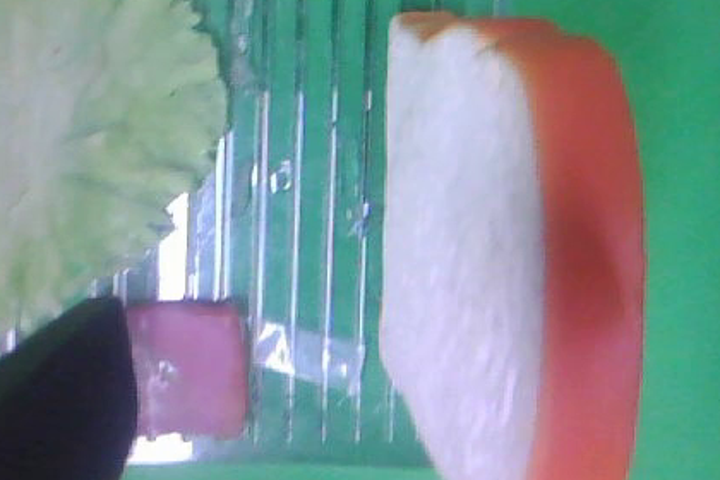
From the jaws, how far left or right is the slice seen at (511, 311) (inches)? 0.6 inches to the right.
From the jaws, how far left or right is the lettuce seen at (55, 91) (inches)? 4.0 inches to the left.
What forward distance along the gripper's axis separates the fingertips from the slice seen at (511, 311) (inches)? 1.4 inches.
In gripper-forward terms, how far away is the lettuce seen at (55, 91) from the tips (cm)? 12.7 centimetres.
